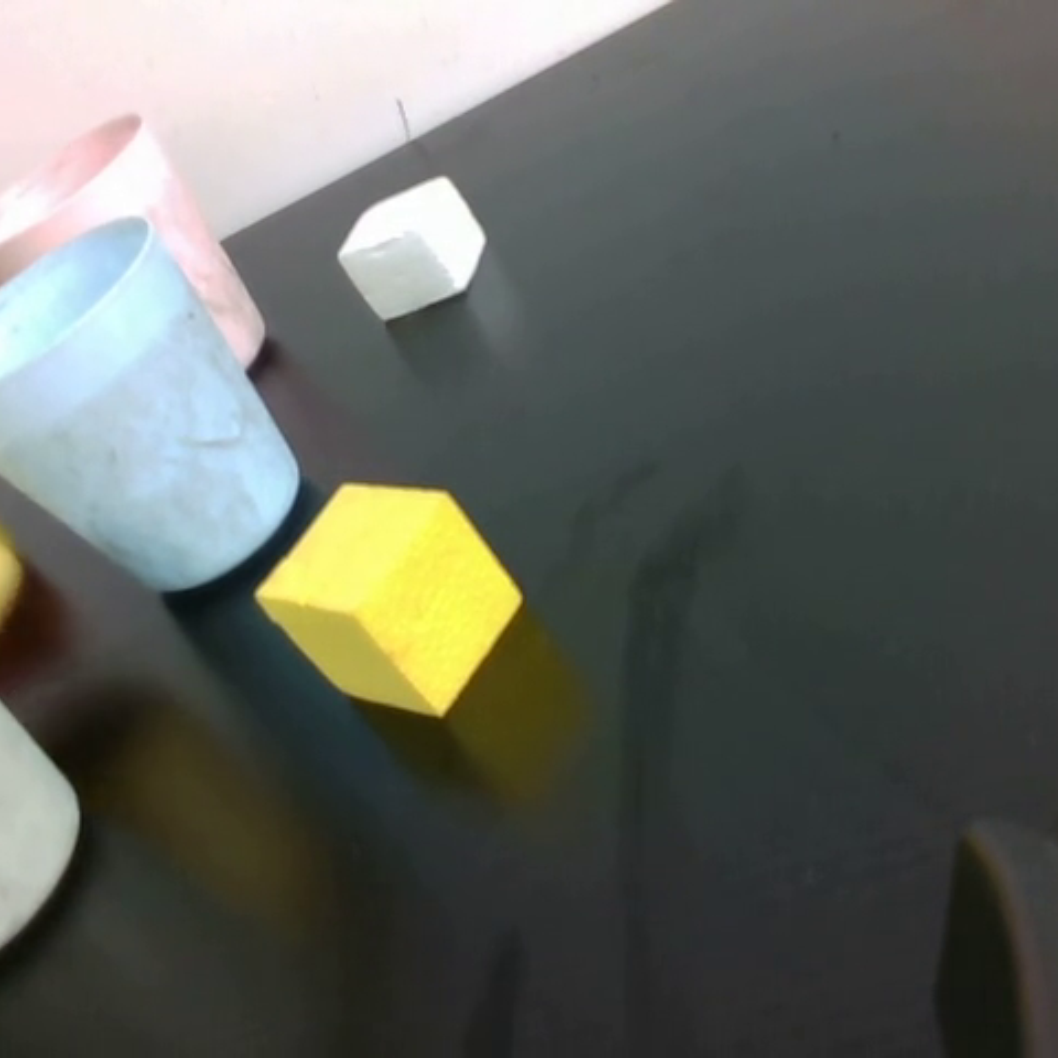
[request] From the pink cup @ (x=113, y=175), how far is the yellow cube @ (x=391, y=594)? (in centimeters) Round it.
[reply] Around 23 centimeters
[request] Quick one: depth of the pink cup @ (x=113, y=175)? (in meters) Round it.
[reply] Around 0.41 meters
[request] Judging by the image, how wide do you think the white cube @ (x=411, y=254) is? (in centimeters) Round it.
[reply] Around 4 centimeters
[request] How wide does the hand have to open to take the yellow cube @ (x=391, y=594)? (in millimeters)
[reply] Around 45 millimeters
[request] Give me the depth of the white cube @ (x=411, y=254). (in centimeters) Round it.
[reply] Around 39 centimeters
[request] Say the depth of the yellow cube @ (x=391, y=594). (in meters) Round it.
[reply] Around 0.25 meters
